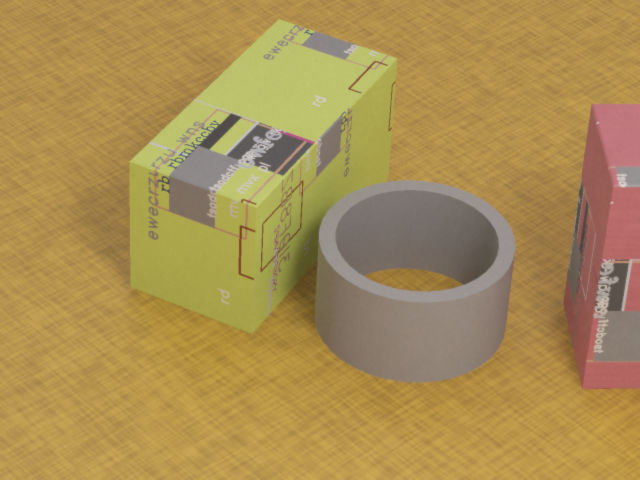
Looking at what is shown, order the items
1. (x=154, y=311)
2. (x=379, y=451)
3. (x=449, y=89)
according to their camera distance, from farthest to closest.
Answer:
(x=449, y=89) → (x=154, y=311) → (x=379, y=451)

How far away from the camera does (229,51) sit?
1265mm

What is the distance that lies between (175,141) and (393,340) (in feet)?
0.453

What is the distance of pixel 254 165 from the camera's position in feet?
3.461

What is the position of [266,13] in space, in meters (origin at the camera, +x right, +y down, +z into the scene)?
(-0.030, -0.128, 1.297)

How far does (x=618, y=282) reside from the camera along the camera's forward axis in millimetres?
1018

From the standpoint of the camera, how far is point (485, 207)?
108.4 centimetres

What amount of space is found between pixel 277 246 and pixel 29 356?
12.5cm

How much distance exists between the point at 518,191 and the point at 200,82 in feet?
0.618

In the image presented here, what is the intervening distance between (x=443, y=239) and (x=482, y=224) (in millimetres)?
30

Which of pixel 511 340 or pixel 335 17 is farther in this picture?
pixel 335 17

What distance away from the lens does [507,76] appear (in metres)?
1.258

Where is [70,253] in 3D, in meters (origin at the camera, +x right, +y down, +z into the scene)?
(-0.122, 0.007, 1.120)

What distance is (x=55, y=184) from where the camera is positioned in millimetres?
1163

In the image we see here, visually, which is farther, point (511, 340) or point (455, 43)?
point (455, 43)

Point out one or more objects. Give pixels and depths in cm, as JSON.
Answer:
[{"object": "box", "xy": [258, 173], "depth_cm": 105.0}]

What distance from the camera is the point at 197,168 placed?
1051 mm

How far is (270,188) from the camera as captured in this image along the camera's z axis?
1042 millimetres
